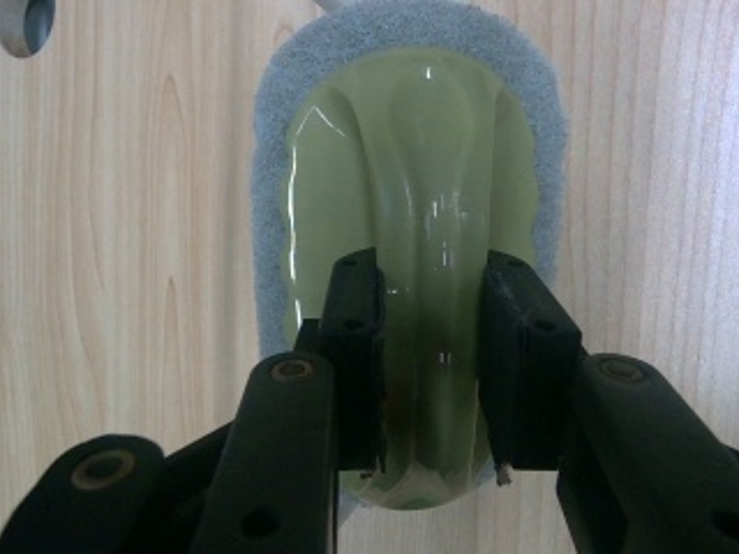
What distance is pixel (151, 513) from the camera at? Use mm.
56mm
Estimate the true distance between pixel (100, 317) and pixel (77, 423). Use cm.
6.6cm
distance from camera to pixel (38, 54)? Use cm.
27.1cm
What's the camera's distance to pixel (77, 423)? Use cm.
28.3cm
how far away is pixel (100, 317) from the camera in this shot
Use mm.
269mm
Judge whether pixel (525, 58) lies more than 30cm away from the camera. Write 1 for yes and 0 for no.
0
